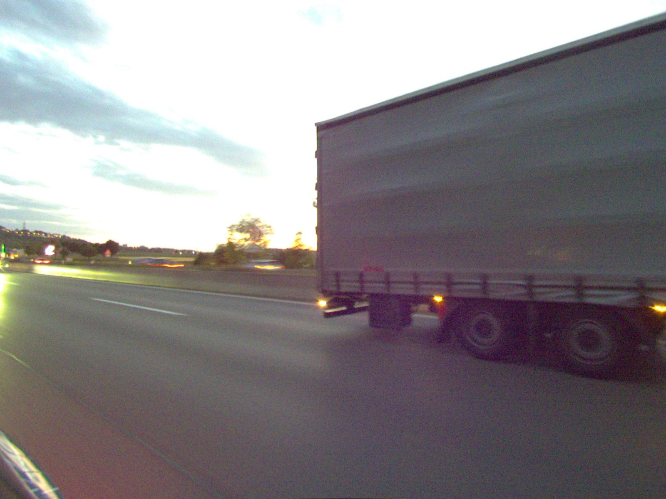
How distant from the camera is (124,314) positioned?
36.2 ft

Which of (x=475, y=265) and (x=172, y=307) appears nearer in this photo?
(x=475, y=265)

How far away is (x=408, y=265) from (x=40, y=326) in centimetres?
801

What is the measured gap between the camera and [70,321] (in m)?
9.82

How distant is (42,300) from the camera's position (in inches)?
576

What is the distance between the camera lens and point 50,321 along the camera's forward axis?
9.81 metres

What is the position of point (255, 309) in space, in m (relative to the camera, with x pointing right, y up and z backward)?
(-2.13, -1.61, -11.52)

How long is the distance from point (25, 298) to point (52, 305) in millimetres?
3360

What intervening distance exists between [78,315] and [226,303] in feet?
13.0

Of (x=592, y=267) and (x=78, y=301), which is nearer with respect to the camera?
(x=592, y=267)

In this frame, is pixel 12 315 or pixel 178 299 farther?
pixel 178 299

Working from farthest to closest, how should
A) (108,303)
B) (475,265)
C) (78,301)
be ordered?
(78,301) > (108,303) > (475,265)

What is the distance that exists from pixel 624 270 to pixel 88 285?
79.0 feet

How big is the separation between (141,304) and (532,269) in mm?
11741

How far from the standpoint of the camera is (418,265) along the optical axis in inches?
250

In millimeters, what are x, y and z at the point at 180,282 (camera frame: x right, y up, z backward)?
(-7067, -1465, -19482)

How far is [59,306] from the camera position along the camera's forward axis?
41.9 ft

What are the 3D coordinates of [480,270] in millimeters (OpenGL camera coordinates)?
(2038, -275, -5665)

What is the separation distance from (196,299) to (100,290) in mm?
7429

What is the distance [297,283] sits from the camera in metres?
8.27

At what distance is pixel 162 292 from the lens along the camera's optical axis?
57.1ft

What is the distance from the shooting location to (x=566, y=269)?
494 centimetres

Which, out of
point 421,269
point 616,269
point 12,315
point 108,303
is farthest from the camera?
point 108,303
